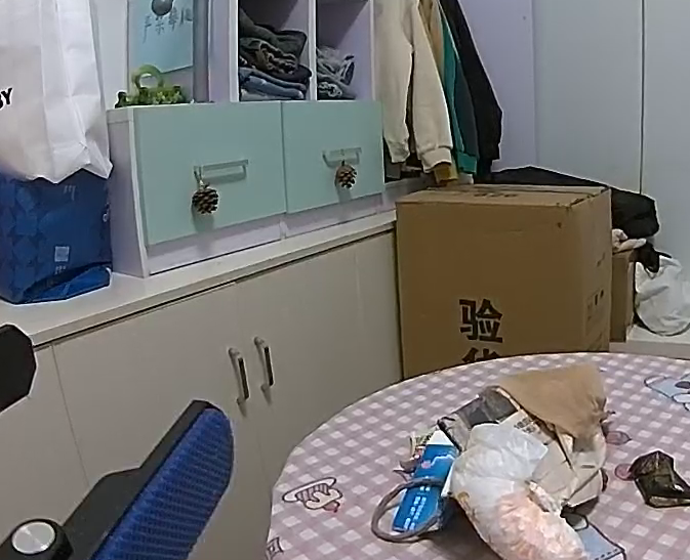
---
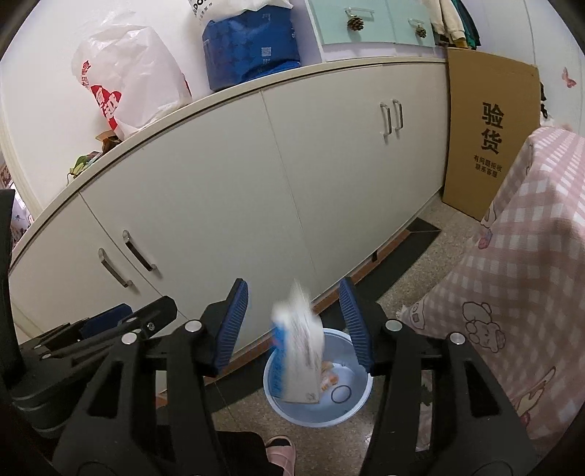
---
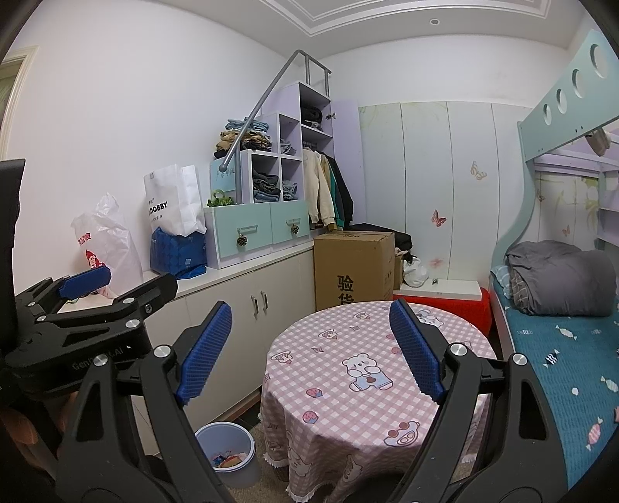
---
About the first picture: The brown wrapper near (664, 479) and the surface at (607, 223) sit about 112.9 cm from each other.
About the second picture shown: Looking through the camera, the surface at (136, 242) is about 35.7 cm away.
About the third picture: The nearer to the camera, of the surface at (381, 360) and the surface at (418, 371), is the surface at (418, 371).
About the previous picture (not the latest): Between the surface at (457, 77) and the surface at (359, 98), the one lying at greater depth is the surface at (457, 77).
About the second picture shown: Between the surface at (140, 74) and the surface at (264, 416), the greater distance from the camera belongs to the surface at (264, 416).
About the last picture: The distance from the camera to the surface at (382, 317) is 69.2 cm.
